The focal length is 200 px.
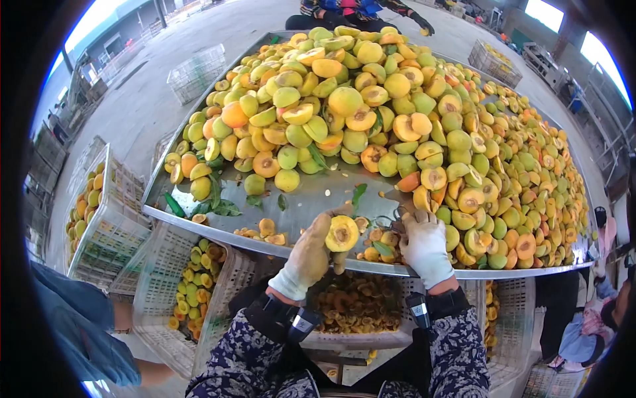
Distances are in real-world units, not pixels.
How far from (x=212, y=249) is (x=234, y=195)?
42.7 cm

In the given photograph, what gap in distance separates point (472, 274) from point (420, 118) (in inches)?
14.47

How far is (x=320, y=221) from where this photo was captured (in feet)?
0.938

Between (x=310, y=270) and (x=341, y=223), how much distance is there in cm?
8.5

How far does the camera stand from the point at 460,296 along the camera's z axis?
27.8cm

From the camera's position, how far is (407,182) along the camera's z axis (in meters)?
0.436

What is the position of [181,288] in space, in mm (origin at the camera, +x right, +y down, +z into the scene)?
(-655, 375, 631)

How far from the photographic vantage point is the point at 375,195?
1.539ft

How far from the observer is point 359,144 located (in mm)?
439

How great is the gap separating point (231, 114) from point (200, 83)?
133.6 cm

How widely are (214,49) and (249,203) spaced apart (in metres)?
1.883

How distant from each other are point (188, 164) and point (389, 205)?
532 mm

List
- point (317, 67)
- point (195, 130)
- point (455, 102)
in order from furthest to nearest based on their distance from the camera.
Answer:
point (195, 130) > point (455, 102) > point (317, 67)

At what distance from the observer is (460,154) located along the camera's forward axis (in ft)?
1.333

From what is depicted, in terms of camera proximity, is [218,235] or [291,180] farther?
[291,180]

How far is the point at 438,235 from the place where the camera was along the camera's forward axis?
33.5 cm

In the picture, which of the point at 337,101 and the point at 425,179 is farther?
the point at 425,179

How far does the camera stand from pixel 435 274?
0.960 ft

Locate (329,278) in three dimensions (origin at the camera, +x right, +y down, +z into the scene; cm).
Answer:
(-1.9, 27.0, 68.2)

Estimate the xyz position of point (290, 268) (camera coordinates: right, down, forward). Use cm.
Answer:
(-6.3, 9.6, 27.7)

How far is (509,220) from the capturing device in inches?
16.50

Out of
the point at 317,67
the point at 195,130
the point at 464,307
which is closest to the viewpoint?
the point at 464,307

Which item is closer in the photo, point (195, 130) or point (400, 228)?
point (400, 228)
